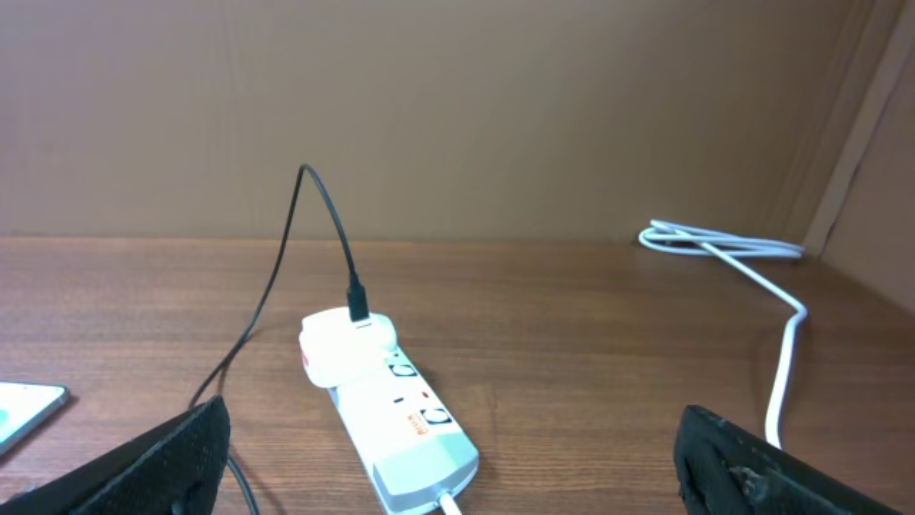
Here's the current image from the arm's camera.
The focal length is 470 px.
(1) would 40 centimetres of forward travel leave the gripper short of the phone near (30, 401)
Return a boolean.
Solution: False
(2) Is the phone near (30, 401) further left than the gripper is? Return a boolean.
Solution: True
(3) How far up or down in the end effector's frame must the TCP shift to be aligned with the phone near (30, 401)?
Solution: 16.6 centimetres down
